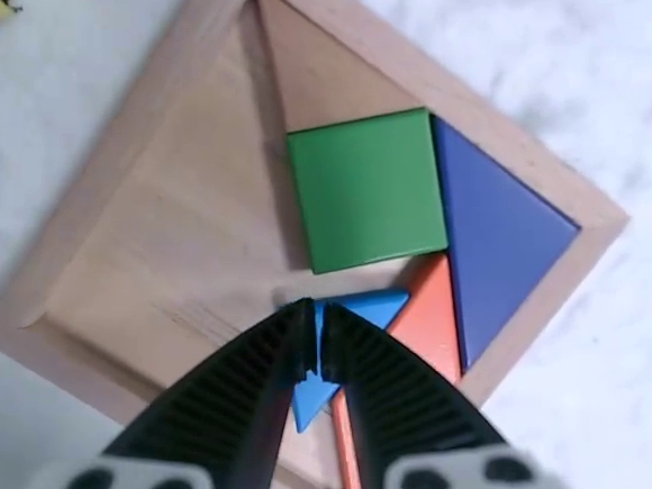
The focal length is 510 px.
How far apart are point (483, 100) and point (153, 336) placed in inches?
4.09

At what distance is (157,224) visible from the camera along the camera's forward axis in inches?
5.15

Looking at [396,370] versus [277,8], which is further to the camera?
[277,8]

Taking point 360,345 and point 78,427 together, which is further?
point 78,427

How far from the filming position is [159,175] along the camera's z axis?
128mm

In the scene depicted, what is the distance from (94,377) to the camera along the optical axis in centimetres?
13.6

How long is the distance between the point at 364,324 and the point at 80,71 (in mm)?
92

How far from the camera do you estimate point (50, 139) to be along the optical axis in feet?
0.418

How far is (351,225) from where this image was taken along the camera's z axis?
12.4 cm

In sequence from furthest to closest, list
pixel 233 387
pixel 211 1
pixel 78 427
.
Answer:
pixel 78 427 > pixel 211 1 > pixel 233 387

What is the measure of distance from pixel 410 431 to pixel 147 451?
4.3 centimetres

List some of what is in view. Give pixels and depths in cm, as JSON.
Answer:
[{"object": "square wooden tray", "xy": [137, 199], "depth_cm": 12.9}, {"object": "dark blue triangle", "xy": [498, 227], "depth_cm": 12.6}, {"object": "green square", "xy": [368, 190], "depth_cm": 12.3}, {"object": "light blue triangle", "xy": [355, 310], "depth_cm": 13.0}]

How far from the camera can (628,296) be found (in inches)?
5.52

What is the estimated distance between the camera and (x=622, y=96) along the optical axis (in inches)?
5.14

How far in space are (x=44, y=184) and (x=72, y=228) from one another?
0.013 metres

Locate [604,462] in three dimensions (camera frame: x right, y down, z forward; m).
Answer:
(0.083, 0.065, 0.149)

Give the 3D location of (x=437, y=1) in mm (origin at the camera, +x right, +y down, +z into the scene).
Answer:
(28, -60, 125)

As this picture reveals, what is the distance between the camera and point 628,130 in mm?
132
